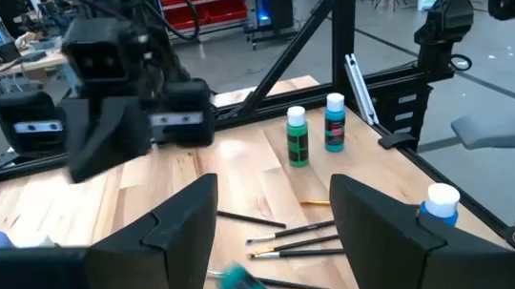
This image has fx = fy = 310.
Question: If someone behind the camera can't find the white cap near column 442, row 195, should I say check to the right or left of the teal paint bottle near column 335, row 99?
Answer: right

Question: Starting from the middle of the photo, should the arm slide right or left to avoid the teal paint bottle near column 335, row 99?
Answer: left

Question: Reading the photo left to right like a line of English text, do you come to the white cap near column 442, row 195 after or before the photo's centre?
Answer: after

Question: Suppose the white cap near column 442, row 195 and the teal paint bottle near column 335, row 99 were shifted, keeping their distances from the camera, so it looked straight through both. Which would be at the back, the teal paint bottle near column 335, row 99 or the white cap near column 442, row 195?
Answer: the teal paint bottle

